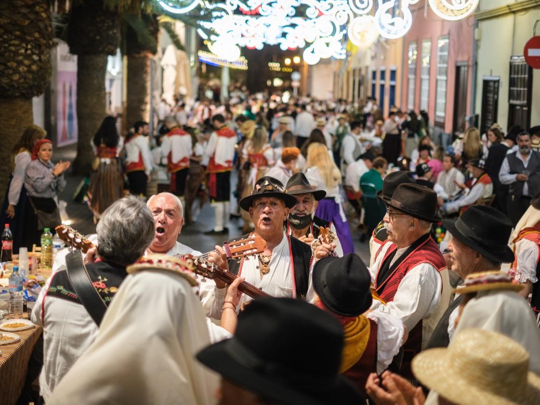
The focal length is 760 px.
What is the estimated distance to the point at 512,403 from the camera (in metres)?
2.31

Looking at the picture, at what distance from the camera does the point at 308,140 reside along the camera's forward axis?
44.3ft

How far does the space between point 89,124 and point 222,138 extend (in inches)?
209

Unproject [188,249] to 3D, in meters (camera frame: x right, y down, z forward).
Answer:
(-0.53, 0.31, 4.97)

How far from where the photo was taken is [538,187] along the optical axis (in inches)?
465

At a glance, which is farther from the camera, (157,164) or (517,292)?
(157,164)

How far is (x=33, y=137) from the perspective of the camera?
29.3 ft

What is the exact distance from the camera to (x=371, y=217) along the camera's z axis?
11.8 m

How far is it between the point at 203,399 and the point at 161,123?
19.6 metres

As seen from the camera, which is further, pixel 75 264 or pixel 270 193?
pixel 270 193

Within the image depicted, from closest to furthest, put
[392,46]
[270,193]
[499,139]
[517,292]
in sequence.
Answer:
[517,292], [270,193], [499,139], [392,46]

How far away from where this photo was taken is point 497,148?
41.9ft

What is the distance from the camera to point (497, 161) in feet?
41.9

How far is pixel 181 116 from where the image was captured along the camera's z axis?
2387 cm

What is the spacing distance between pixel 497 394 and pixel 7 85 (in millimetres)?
10241

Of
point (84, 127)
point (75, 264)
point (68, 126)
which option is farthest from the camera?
point (68, 126)

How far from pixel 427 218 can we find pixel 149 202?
1.73 meters

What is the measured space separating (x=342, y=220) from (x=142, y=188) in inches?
213

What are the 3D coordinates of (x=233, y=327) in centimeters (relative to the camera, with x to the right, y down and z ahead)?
(-18, 62, 378)

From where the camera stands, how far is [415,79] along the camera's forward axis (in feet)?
95.2

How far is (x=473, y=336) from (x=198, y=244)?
9.83 metres

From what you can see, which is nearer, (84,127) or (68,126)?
(84,127)

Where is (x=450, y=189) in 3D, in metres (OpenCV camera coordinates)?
(2.89, -0.21, 12.14)
